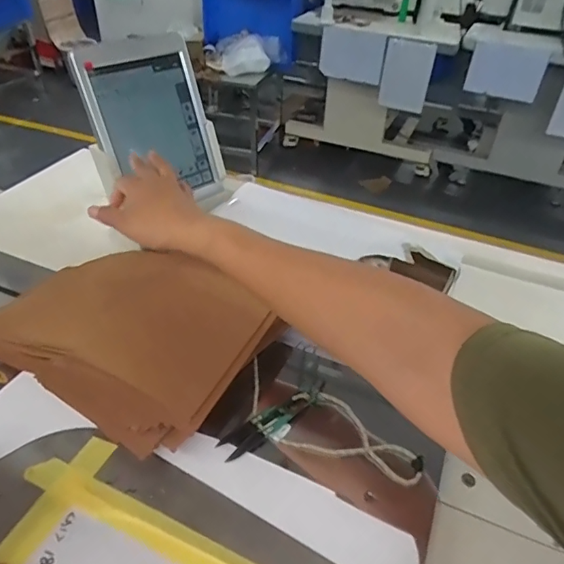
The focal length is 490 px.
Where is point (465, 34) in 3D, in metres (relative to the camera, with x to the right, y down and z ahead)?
(0.795, -1.072, 2.118)

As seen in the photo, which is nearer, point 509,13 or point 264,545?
point 264,545

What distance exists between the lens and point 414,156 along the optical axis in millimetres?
2650

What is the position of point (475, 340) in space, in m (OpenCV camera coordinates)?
(0.119, 0.036, 0.302)

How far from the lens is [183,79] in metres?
0.626

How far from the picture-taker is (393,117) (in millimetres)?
2756

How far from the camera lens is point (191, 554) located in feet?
1.138

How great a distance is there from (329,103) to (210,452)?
8.097 ft

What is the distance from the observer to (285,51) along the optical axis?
248.7 centimetres

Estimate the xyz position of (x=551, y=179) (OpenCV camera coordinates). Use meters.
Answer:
(1.306, -0.496, 2.366)

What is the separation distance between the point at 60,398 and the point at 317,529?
245 mm

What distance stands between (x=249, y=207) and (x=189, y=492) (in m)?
0.371

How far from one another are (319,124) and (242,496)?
2.649 meters

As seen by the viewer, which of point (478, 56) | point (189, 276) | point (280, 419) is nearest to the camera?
point (280, 419)

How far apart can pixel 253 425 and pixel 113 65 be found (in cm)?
43.3

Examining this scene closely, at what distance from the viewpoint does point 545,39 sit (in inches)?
77.51

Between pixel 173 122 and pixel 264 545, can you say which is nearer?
pixel 264 545

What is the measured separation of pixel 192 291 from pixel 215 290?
0.076 feet

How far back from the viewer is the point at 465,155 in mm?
2549

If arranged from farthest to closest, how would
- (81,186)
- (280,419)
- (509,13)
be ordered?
(509,13), (81,186), (280,419)

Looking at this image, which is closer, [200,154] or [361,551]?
[361,551]

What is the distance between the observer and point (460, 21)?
2248mm

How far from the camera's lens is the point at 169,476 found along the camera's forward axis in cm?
39.2
